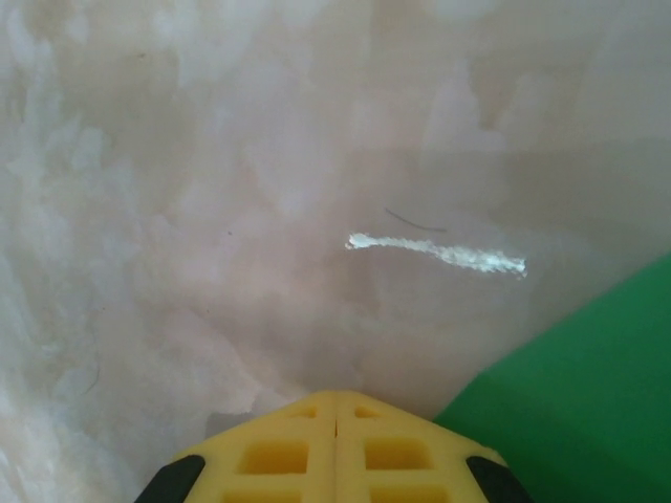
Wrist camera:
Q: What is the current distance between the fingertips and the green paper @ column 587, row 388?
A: 5.0 cm
